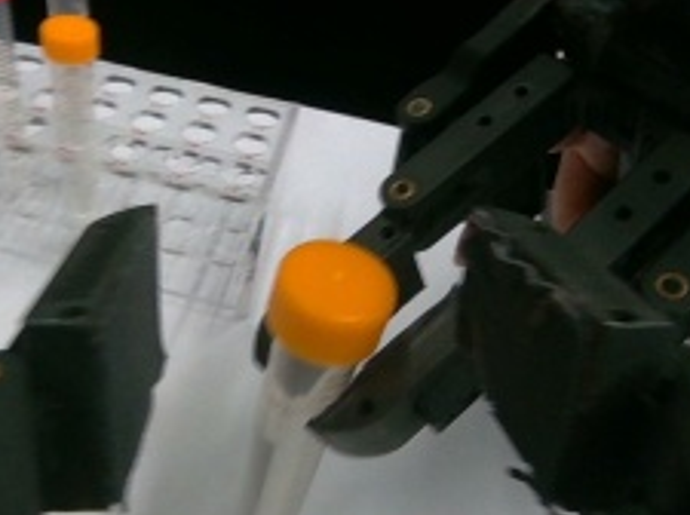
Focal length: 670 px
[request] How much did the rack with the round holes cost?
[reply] The photo doesn't show the rack's price, so I can't tell.
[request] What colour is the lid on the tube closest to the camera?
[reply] Bright orange
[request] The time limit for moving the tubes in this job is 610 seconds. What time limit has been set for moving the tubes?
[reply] The time limit is 610 seconds.
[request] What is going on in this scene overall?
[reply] A capped clear tube is in the foreground, with dark gripper jaws on either side and another dark mechanical arm reaching in beside it. A clear rack with rows of round holes stands on a pale surface at the left, holding more tubes. The background at the top is dark.
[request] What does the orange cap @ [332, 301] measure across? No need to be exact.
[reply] 20 millimeters
